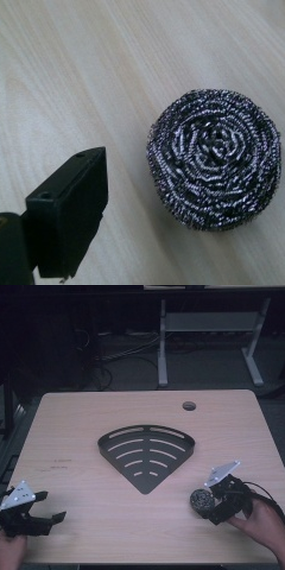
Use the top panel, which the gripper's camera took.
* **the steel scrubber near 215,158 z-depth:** 10.1cm.
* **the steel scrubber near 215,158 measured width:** 5.5cm.
